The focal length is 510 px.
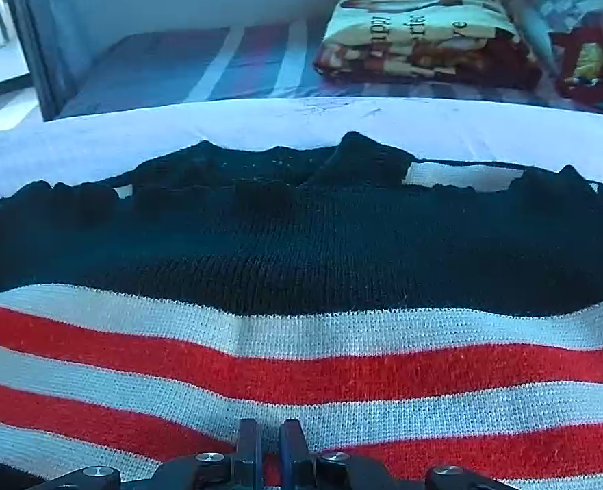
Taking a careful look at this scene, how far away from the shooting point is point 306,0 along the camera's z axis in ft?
5.293

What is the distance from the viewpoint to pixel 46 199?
0.928ft

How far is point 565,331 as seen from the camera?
0.581ft

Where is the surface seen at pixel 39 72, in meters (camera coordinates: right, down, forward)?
(-0.955, -0.674, 1.654)

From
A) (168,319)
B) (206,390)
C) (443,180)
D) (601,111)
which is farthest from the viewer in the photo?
(601,111)

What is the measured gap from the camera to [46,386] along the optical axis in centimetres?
16.7

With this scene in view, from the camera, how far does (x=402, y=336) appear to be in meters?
0.175

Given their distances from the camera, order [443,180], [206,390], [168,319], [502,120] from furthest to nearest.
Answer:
[502,120] > [443,180] > [168,319] > [206,390]

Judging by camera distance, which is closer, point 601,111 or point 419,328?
point 419,328

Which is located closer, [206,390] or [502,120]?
[206,390]

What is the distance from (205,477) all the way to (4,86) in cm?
391.6

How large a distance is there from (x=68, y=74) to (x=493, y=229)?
5.947 ft

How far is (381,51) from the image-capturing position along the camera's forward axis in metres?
1.089

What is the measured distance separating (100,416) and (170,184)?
6.53 inches

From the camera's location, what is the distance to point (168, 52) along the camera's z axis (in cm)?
150.3

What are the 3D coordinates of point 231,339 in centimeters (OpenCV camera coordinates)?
(-2.6, 3.4, 18.2)

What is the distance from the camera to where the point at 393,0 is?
1.267 meters

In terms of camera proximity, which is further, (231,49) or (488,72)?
(231,49)

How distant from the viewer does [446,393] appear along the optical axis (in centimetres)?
15.7

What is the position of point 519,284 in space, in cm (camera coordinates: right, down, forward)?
(8.9, 1.4, 19.4)

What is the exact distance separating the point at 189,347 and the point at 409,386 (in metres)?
0.078

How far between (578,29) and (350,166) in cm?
113.8

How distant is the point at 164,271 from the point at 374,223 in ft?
0.323
